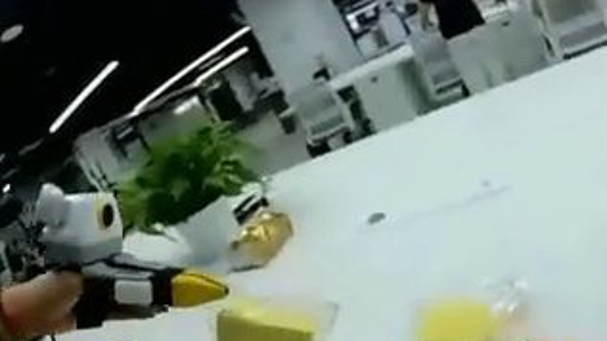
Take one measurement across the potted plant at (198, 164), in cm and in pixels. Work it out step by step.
Physical size ≈ 29.7 cm
Endpoints: (167, 230), (218, 125)
Size in the image = √((218 - 167)² + (230 - 125)²) = 117 px
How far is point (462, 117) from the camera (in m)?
1.041
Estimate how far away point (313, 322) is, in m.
0.332
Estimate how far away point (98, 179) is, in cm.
523.5
